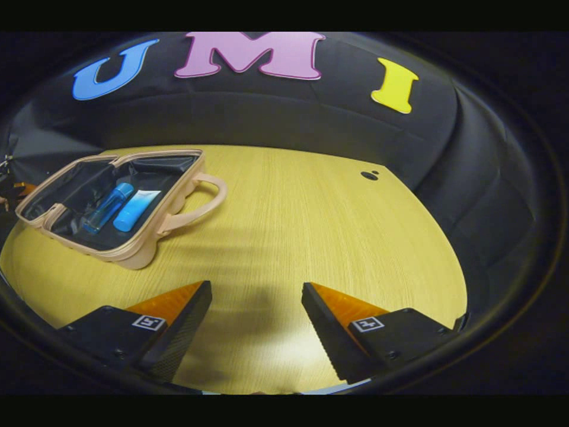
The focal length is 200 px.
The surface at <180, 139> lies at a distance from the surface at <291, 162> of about 0.372 m.
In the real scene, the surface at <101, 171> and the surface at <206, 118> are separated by 0.336 m, point to point.
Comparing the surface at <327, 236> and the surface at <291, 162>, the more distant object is the surface at <291, 162>.
